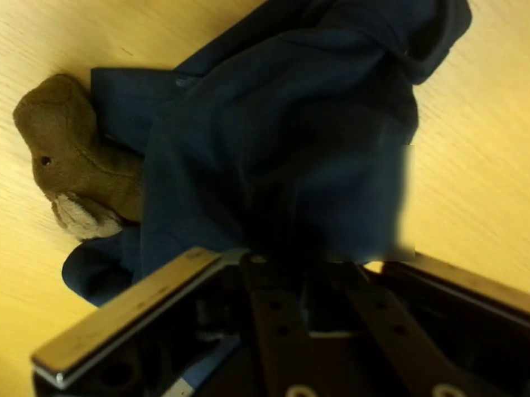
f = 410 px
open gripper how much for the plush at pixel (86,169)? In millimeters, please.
52 mm

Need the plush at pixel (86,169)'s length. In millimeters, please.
102 mm

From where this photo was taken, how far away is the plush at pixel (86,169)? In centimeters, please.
25.0 cm

